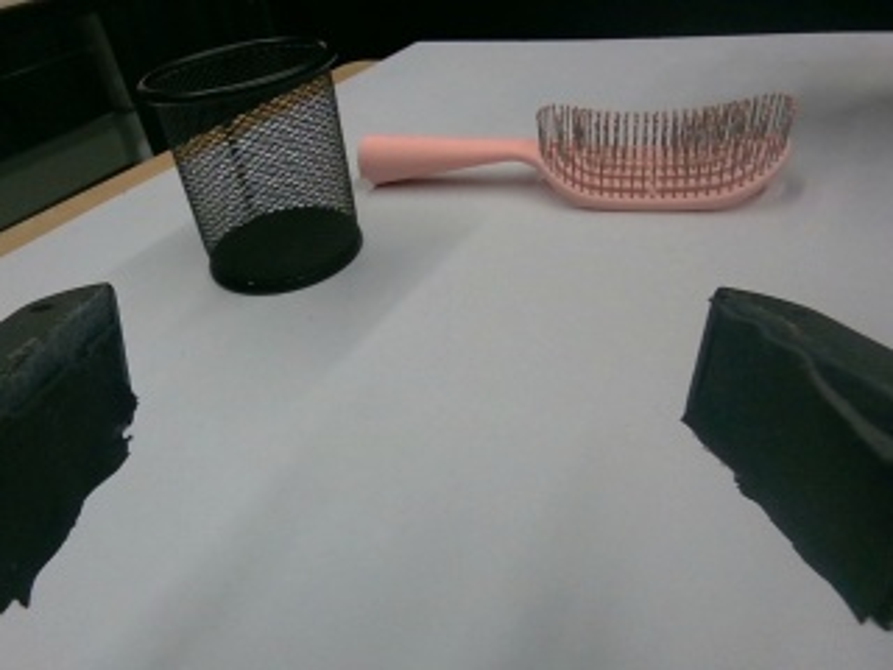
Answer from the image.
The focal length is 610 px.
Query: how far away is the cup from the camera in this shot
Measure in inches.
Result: 9.6
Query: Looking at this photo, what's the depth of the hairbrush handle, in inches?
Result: 14.2
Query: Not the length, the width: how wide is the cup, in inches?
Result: 3.0
